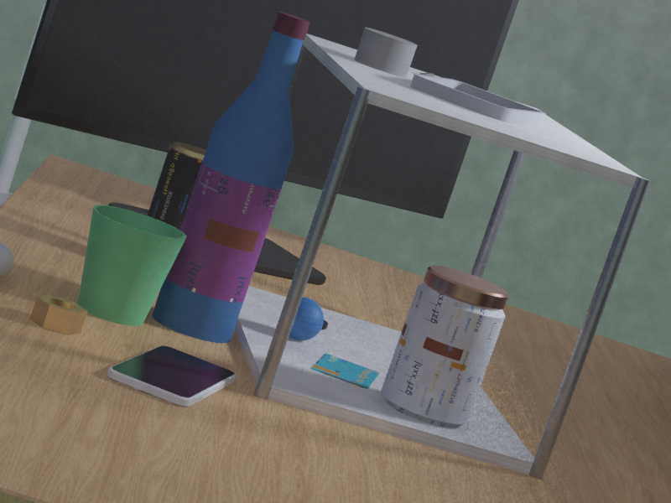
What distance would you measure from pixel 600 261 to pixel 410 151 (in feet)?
8.353

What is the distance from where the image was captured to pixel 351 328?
222.7cm

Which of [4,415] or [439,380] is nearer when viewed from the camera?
[4,415]

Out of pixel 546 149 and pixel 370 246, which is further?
pixel 370 246

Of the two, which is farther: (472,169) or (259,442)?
(472,169)

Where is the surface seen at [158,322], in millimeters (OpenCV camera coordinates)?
(-161, 64, 2008)

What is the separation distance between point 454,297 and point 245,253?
20.7 cm

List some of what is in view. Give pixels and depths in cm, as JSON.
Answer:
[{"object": "cap", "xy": [385, 52], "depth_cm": 206.2}, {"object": "phone", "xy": [172, 375], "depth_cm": 179.7}]

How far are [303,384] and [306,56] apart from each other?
0.633 m

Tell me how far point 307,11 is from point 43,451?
1025mm

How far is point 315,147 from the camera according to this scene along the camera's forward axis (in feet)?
8.184

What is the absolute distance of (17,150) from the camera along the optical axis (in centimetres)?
337.6

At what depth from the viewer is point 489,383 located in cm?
224.1

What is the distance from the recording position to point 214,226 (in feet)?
6.498

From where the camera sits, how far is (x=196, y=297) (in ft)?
6.531

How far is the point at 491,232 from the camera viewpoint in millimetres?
2281

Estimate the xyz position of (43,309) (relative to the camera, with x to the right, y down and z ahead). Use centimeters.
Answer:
(-24.5, 4.9, 184.8)

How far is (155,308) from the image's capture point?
6.630 feet
